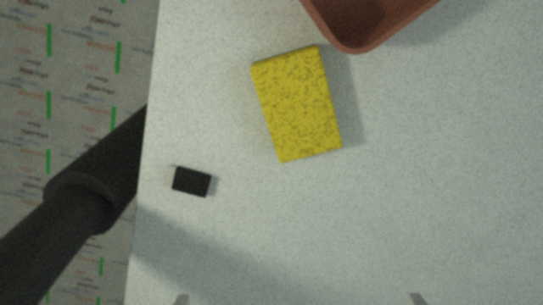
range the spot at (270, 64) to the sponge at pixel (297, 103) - 0.05 metres.
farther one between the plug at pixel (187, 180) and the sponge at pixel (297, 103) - The plug.
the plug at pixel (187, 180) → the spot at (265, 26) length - 0.19 metres.
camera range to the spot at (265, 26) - 0.37 metres.
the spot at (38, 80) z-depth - 1.19 metres.
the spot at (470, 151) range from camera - 0.41 metres.
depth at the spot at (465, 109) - 0.40 metres.
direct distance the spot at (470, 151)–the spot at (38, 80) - 1.27 metres.
